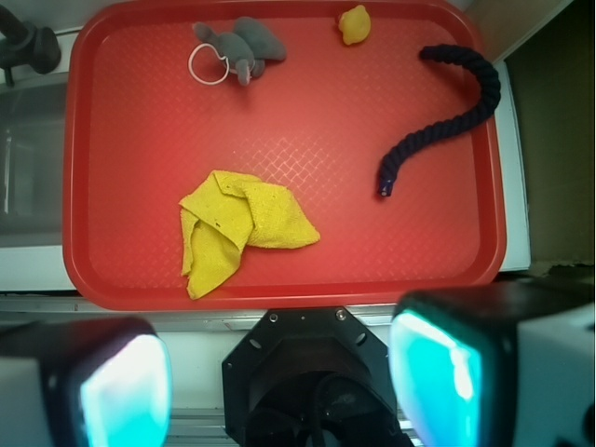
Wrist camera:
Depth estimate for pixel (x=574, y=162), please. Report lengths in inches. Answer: Somewhere near 9.6 in.
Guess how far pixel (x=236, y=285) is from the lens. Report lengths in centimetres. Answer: Depth: 28.3 cm.
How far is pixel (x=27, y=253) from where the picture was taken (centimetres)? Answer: Looks like 29.5 cm.
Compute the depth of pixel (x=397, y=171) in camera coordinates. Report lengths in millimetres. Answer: I'd say 284 mm.
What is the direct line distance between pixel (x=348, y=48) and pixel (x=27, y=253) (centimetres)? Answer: They're about 38.8 cm apart.
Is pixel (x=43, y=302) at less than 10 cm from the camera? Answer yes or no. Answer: No.
